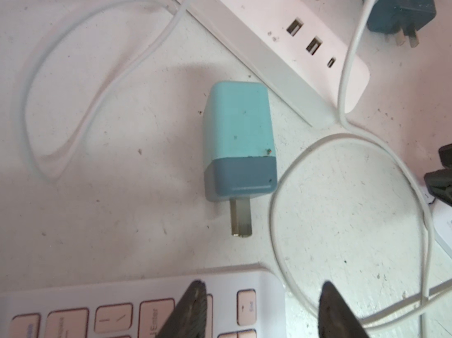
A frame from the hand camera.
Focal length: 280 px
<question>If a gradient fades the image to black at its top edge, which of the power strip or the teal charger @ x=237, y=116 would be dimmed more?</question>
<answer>the power strip</answer>
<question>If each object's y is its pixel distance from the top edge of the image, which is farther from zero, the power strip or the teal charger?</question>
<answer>the teal charger</answer>
